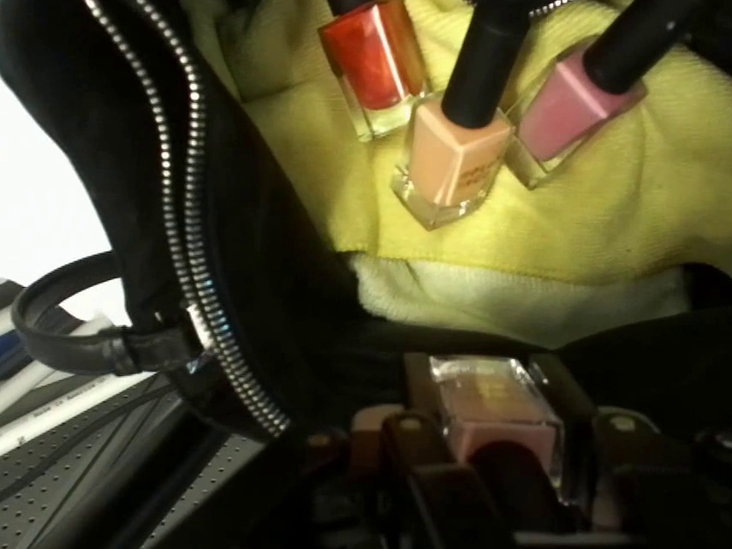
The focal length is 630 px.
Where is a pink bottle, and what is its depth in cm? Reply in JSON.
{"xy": [586, 89], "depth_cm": 19.3}
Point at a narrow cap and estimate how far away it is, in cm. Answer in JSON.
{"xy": [497, 29], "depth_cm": 18.6}
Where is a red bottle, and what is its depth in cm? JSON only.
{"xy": [368, 40], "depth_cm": 21.7}
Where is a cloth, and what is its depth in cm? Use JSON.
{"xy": [692, 186], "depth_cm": 21.9}
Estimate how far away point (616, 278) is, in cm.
24.6
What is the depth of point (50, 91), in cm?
14.9
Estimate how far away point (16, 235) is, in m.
0.414
